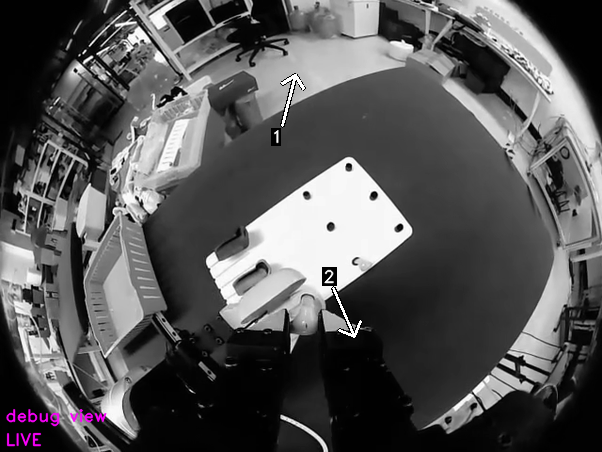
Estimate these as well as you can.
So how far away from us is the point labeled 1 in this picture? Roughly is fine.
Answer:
around 1375mm
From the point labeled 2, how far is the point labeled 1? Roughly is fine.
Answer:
around 1994mm
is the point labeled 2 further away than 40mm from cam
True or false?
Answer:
true
